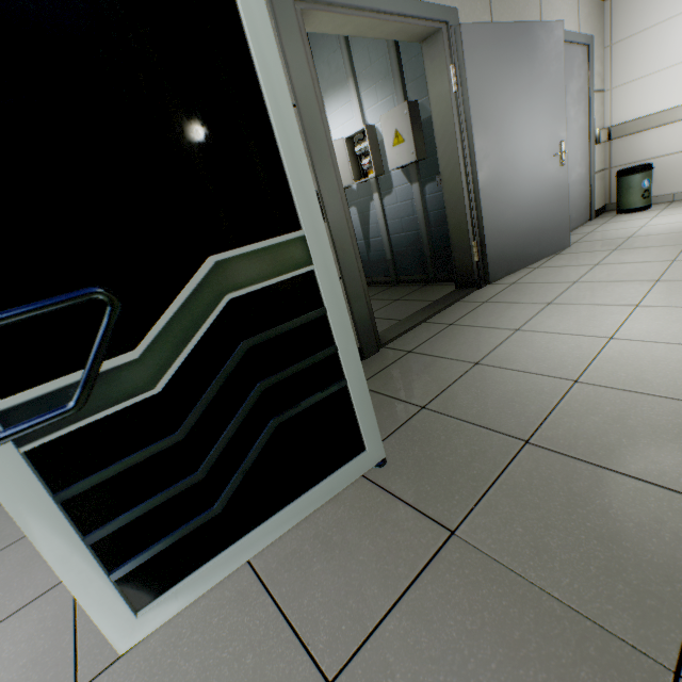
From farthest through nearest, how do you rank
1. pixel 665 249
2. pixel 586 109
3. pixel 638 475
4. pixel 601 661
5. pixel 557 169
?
pixel 586 109
pixel 557 169
pixel 665 249
pixel 638 475
pixel 601 661

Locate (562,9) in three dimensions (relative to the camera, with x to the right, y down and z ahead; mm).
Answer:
(2396, -3597, 3695)

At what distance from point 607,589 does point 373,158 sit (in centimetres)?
390

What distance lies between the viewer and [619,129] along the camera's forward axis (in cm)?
469

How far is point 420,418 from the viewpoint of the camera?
1.63m

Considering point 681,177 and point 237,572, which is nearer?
point 237,572

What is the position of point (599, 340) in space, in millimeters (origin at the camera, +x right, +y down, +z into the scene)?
(1408, -3, 1858)

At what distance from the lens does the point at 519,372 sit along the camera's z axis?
69.8 inches

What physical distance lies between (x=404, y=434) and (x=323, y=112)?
6.19 feet

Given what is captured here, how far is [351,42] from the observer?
3.50 m

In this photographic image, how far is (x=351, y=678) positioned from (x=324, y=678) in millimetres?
65

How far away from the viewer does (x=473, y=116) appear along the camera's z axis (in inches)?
109

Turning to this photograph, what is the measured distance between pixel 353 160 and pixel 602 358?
3.38m

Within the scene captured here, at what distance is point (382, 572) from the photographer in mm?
996

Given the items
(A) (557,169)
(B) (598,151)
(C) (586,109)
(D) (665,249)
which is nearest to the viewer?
(D) (665,249)

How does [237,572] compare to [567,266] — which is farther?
[567,266]

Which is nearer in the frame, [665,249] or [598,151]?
[665,249]

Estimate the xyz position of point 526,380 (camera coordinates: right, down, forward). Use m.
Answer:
(0.92, 0.20, 1.69)

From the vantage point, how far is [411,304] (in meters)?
3.39

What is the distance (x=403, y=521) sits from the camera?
113cm

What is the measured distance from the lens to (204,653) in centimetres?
92

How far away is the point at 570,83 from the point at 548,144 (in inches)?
59.6

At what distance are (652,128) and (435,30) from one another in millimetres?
3881
